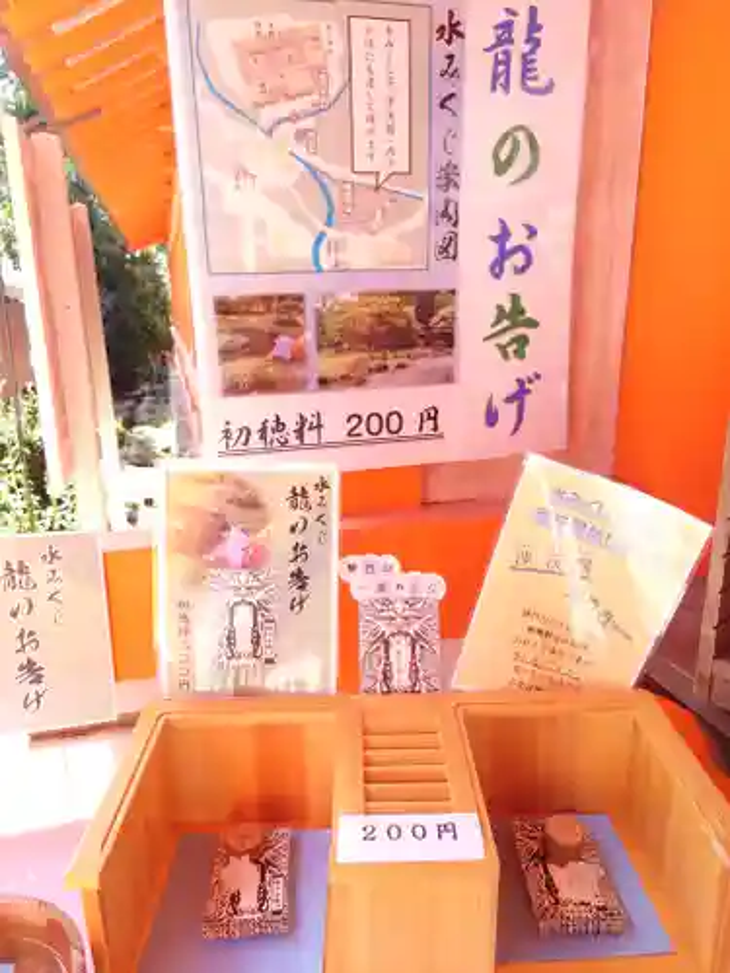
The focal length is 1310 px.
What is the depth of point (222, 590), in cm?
150.7
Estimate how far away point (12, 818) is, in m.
1.568
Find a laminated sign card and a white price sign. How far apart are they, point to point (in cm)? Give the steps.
Laminated sign card: at (577, 582), depth: about 152.2 cm
White price sign: at (409, 837), depth: about 126.8 cm
Gap across the image: about 30.7 cm
Depth gap = 152.2 - 126.8 = 25.4 cm
Straight-line distance = sqrt(gap across the image^2 + depth gap^2) = sqrt(30.7^2 + 25.4^2) = 39.8 cm
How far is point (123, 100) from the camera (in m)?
1.585
